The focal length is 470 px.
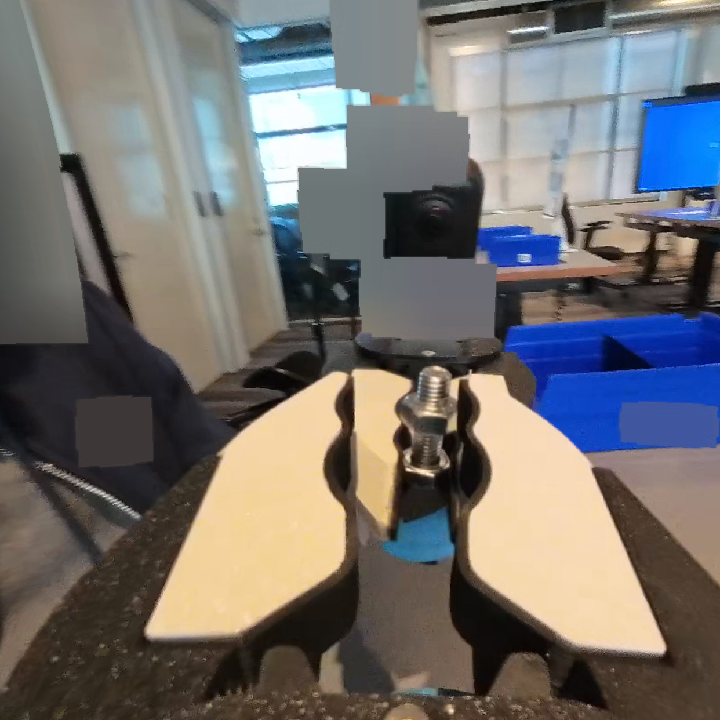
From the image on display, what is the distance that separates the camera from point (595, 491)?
0.083 meters

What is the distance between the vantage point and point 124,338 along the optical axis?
407 millimetres

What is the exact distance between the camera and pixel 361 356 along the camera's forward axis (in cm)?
22.4

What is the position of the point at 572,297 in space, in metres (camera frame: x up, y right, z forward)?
(0.597, 2.169, 4.603)

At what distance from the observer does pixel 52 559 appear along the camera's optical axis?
26.3 cm

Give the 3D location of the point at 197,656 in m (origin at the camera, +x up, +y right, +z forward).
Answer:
(-0.039, -0.021, 0.059)

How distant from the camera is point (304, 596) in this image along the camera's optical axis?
6.5 cm

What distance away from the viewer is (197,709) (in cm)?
5.0

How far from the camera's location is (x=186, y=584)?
0.068 m

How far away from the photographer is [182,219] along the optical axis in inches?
123.49

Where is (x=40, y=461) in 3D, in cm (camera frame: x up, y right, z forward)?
(-6.2, -18.4, 28.7)

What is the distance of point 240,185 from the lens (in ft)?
13.179

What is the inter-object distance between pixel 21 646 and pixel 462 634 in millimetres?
260
